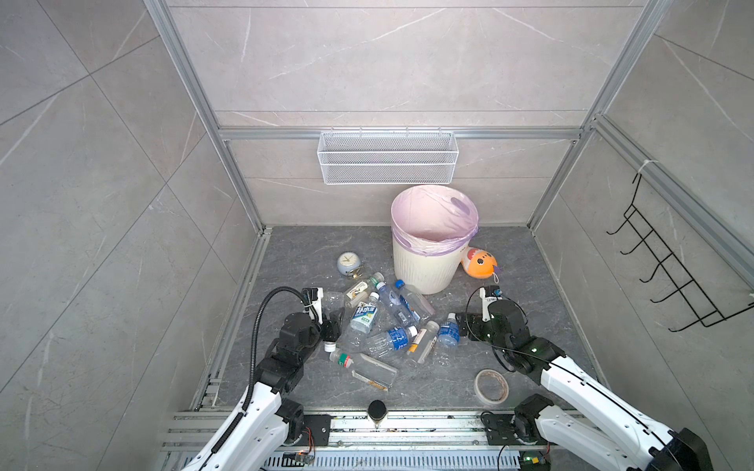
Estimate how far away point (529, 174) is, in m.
1.08
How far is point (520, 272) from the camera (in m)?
1.08
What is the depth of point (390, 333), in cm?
86.2
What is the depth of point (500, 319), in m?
0.63
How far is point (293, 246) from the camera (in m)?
1.16
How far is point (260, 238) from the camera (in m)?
1.25
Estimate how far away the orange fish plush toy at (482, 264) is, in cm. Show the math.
True span ≈ 10.3 cm
Edge pixels: (478, 278), (485, 250)
Apparent span = √((485 − 478)² + (278 − 250)²) = 29 px
Focal length ≈ 290 px
Depth = focal length × true span / apparent span = 290 × 10.3 / 29 = 103.0 cm
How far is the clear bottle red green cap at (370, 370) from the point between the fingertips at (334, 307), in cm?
22.3
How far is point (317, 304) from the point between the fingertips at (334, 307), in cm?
10.5
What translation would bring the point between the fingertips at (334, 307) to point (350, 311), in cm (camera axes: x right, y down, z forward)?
2.5, 4.5, 15.6
